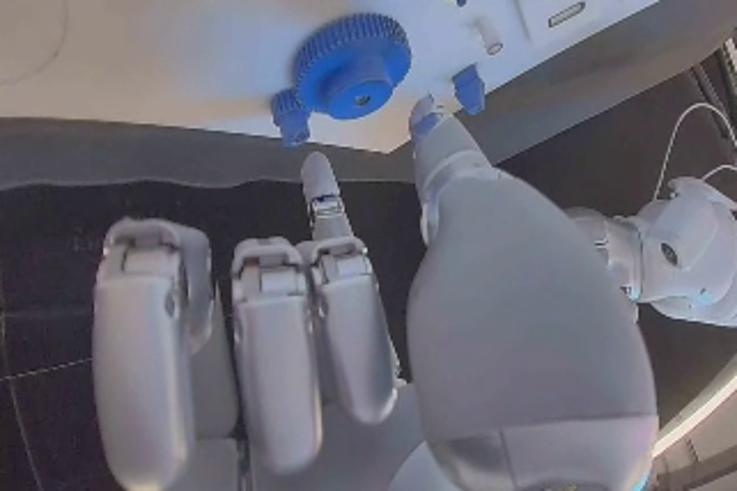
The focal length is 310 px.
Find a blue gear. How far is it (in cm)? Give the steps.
Pixel: (345, 69)
Edge pixels: (352, 17), (352, 118)
Size in pixels = 118 - 17 = 101 px
Actual size: about 4.6 cm
Depth = focal length * actual size / size in pixels = 310 * 4.6 / 101 = 14.1 cm
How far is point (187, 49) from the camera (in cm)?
9.8
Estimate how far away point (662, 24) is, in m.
0.22
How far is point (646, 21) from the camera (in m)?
0.21
